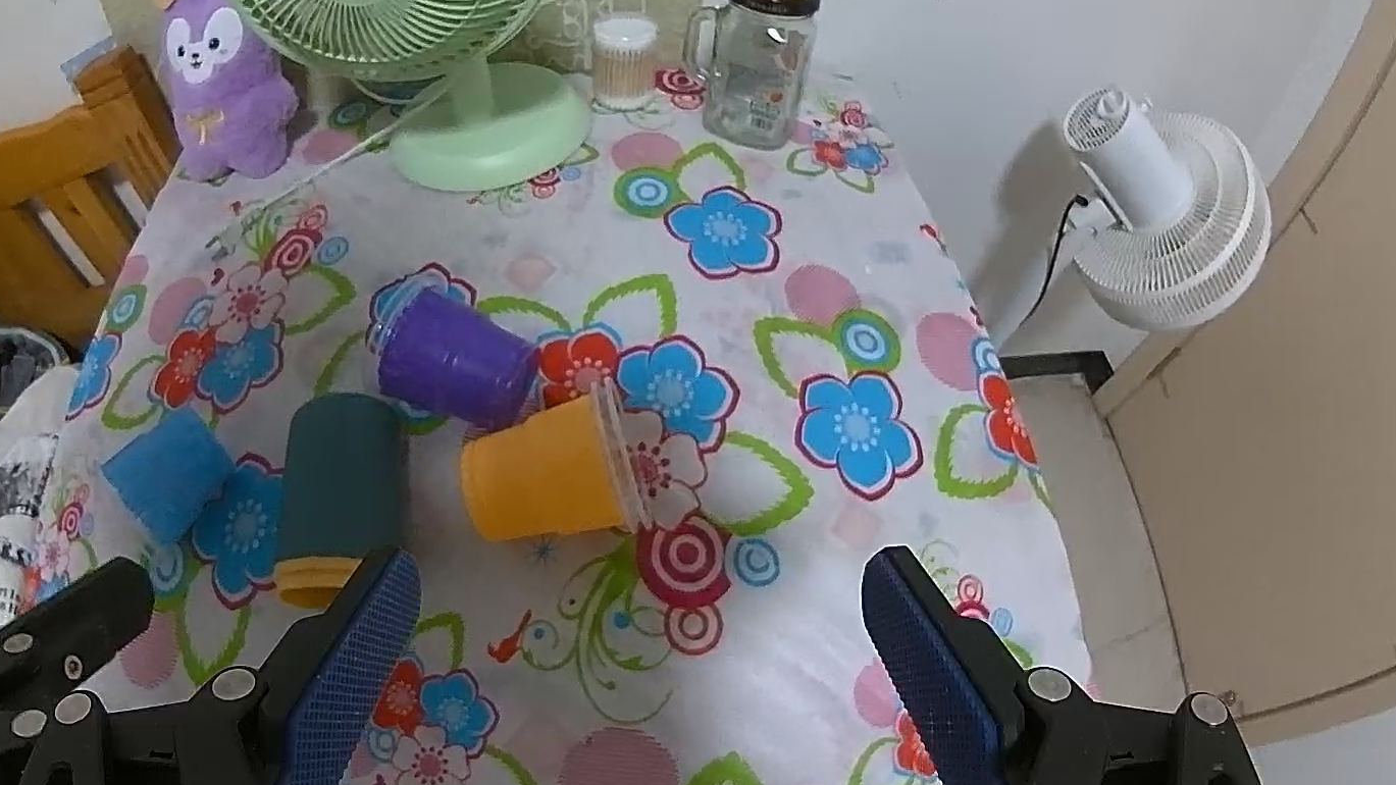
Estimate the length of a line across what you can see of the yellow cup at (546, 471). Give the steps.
Real span ~ 5.8 cm
Edges: (532, 415), (562, 534)
Span in the image = sqrt((562 - 532)**2 + (534 - 415)**2) = 123 px
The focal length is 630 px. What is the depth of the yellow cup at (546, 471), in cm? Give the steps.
Distance from the camera = focal length * real span / span in the image = 630 * 5.8 / 123 = 29.7 cm
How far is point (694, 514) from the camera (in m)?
0.332
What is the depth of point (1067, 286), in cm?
96.7
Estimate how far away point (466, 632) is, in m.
0.296
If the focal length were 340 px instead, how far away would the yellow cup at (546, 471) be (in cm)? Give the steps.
Distance from the camera = focal length * real span / span in the image = 340 * 5.8 / 123 = 16.0 cm
